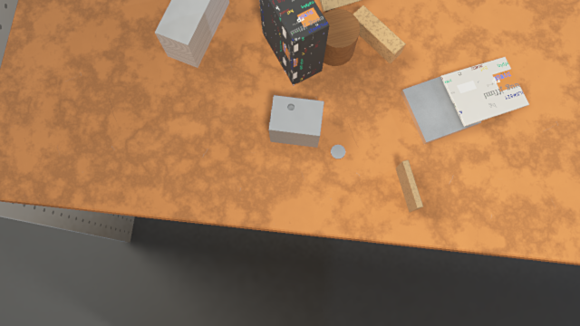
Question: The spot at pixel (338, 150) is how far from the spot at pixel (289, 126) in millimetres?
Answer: ~84 millimeters

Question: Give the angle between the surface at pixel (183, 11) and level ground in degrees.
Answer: ~0°

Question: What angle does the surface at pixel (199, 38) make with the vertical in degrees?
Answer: ~0°

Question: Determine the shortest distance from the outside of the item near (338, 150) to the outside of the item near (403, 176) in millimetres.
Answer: ~67 millimeters

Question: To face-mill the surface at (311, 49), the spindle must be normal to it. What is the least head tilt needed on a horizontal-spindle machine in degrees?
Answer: ~0°

